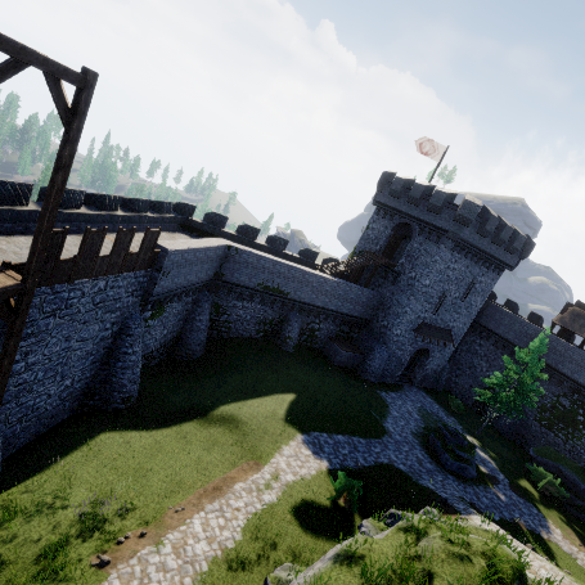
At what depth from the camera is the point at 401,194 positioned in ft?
127

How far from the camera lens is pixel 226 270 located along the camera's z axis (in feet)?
94.8

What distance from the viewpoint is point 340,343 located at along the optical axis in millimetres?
37054

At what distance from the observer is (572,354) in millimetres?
37185

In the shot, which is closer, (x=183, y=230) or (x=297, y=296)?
(x=183, y=230)

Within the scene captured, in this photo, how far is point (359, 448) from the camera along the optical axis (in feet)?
79.3

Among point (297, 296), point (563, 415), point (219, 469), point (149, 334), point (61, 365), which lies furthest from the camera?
point (563, 415)

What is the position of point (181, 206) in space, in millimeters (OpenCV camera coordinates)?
(-7848, -6054, 29386)

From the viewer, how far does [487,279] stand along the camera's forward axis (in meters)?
39.2

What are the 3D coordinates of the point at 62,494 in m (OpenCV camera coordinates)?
(-8.43, 7.40, 14.68)

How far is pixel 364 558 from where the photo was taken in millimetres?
10334

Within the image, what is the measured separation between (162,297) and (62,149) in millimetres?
12488

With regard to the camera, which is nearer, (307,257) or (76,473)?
(76,473)

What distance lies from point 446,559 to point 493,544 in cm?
196

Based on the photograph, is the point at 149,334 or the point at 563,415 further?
the point at 563,415

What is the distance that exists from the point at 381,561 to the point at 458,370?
3964 cm

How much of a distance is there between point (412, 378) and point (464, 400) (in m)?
8.06

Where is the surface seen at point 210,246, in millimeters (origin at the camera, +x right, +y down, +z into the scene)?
(-5010, -2771, 25105)

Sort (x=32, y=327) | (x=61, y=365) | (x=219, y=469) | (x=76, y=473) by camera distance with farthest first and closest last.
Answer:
(x=219, y=469) > (x=61, y=365) > (x=76, y=473) > (x=32, y=327)

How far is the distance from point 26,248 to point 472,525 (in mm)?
19492

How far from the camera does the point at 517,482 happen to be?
29740 mm

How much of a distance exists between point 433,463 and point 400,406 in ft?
24.5

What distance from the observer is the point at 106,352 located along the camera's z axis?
66.6 ft
